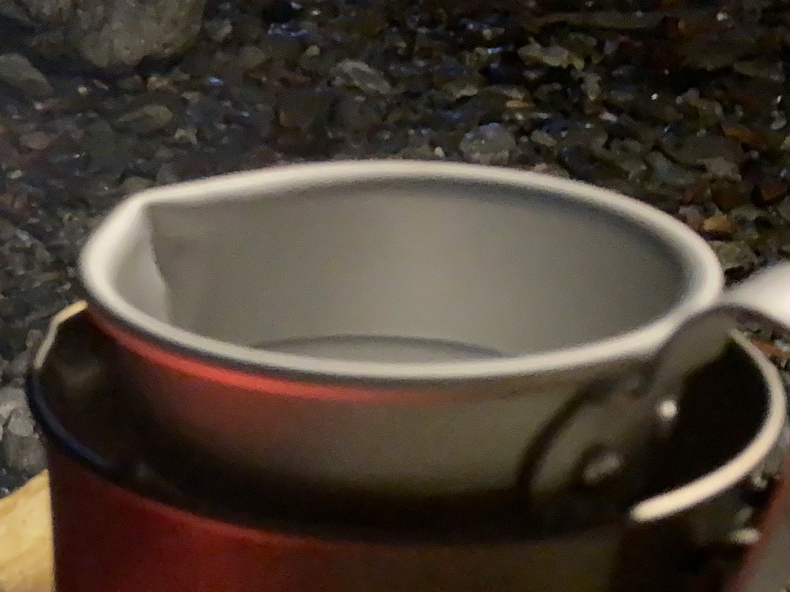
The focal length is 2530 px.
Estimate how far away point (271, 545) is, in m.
0.30
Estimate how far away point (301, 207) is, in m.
0.34
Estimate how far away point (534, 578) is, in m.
0.30
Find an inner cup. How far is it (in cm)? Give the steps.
Pixel: (395, 268)
Opposite edges: (84, 268), (715, 272)
Span in pixels = sqrt((715 - 84)^2 + (272 - 268)^2) = 631 px
Physical span: about 8.5 cm
Depth = focal length * physical span / span in pixels = 2530 * 8.5 / 631 = 34.1 cm
